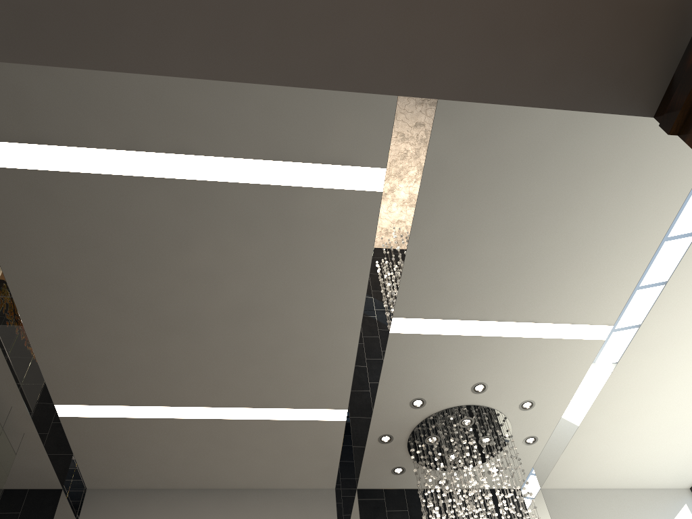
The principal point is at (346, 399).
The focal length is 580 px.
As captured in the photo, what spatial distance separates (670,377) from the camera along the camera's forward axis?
6.70m

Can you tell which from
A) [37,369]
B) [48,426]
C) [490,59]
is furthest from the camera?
[48,426]

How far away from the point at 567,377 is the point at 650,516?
9.84ft

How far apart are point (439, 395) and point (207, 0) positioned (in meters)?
5.76

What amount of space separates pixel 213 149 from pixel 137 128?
548mm

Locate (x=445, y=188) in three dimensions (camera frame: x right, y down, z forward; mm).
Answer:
(813, -1729, 4785)

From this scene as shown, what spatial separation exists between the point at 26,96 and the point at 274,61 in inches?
151

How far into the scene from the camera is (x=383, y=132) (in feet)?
14.5

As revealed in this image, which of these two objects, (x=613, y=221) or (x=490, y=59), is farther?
(x=613, y=221)

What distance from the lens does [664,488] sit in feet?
27.9

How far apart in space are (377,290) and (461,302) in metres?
0.85

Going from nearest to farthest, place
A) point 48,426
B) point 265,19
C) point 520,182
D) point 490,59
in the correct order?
1. point 265,19
2. point 490,59
3. point 520,182
4. point 48,426

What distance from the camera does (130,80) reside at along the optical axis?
4.02 m

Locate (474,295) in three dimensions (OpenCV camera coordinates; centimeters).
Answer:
(124, -100, 562)

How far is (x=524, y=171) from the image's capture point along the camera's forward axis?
4.72 meters

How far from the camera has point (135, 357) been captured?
590 cm

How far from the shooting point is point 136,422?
6.63 m

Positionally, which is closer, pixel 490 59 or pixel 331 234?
pixel 490 59

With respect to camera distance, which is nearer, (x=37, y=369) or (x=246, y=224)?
(x=246, y=224)

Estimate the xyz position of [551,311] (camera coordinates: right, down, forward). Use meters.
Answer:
(2.06, -0.88, 5.84)

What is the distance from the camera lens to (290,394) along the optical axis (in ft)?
21.2

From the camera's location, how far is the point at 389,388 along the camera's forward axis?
21.3ft

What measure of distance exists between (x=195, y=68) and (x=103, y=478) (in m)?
6.97
